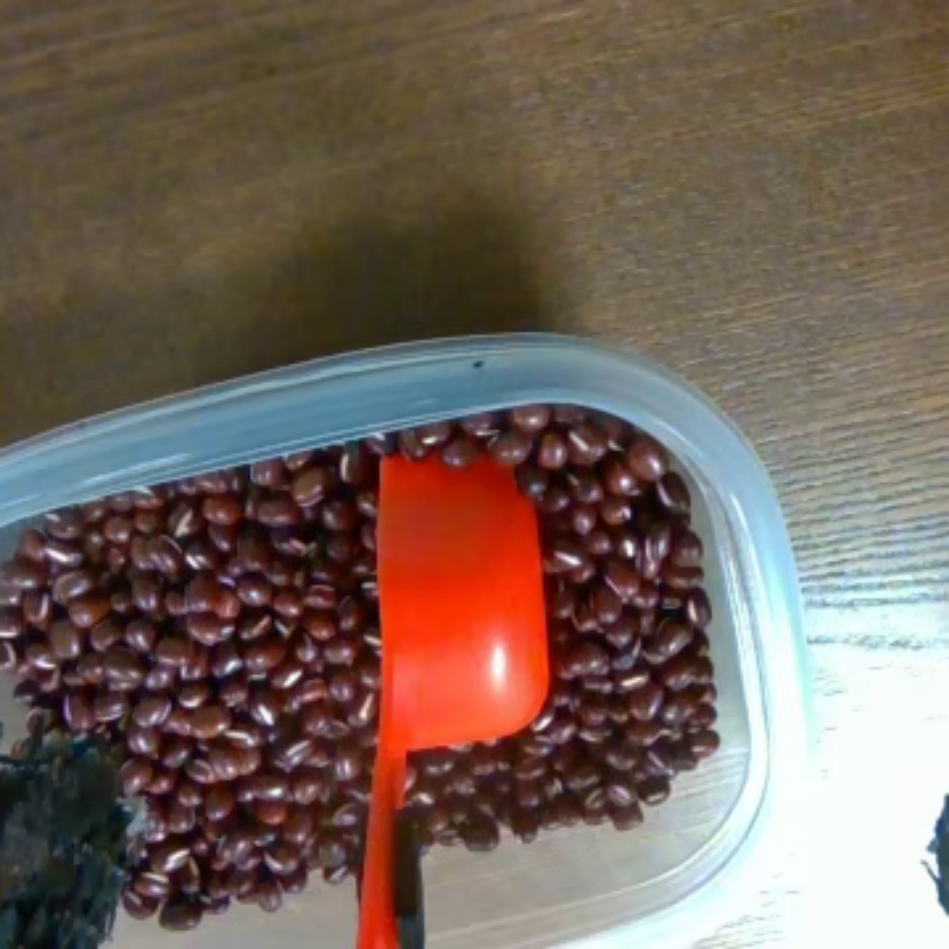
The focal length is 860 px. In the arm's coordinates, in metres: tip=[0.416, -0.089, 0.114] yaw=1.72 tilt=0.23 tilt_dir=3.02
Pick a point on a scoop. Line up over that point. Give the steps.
Scoop: pixel (462, 615)
Spot straight below the gripper: (527, 606)
Gap right in the image: about -0.011 m
Gap up in the image: about 0.000 m
Image right, in the arm's axes = (cos(yaw), sin(yaw)) = (cos(1.72), sin(1.72)) = (-0.149, 0.989)
Image up, in the arm's axes = (-sin(yaw), cos(yaw)) = (-0.989, -0.149)
Move = gap right * image right + gap up * image up = -0.011 * (-0.149, 0.989) + 0.000 * (-0.989, -0.149) = (0.002, -0.011) m
Target = tip + move = (0.416, -0.089) + (0.002, -0.011) = (0.418, -0.100) m
Distance to move = sqrt(0.002^2 + (-0.011)^2) = 0.011 m
Already lined up (within 0.02 m)? 0.011 < 0.02, so yes
